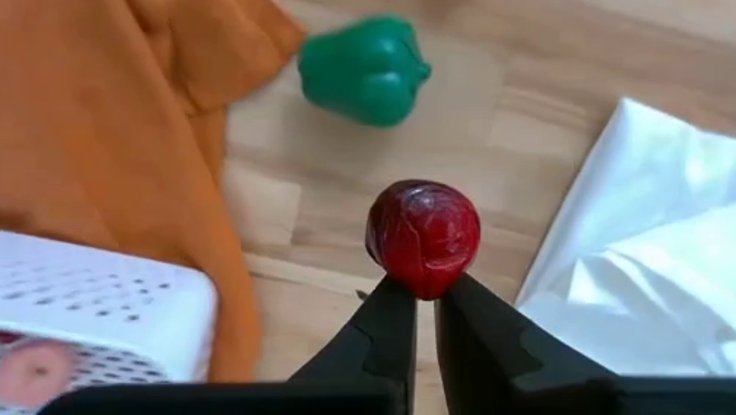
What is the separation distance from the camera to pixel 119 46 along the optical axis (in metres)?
0.217

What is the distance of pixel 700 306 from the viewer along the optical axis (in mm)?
218

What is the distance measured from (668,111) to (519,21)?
9.3 cm

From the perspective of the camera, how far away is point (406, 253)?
93 millimetres

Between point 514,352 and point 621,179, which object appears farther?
point 621,179

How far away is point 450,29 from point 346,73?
67mm

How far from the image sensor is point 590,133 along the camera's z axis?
0.243 m

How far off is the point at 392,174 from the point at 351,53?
7.3 cm

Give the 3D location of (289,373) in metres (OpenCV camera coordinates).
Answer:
(-0.045, 0.096, 0.278)

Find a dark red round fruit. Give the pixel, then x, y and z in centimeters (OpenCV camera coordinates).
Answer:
(422, 235), at (1.1, 0.6, 9.2)

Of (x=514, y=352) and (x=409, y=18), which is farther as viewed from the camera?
(x=409, y=18)

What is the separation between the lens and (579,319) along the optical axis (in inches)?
10.08

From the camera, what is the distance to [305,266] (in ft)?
0.855

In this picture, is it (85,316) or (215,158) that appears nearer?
(85,316)

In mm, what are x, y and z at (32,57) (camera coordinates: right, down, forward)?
(-149, -67, 214)

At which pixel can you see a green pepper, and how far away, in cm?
(364, 70), 19.5 cm

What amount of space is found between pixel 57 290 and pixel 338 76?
144 millimetres

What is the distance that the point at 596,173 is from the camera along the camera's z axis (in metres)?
0.233

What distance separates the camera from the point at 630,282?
225mm
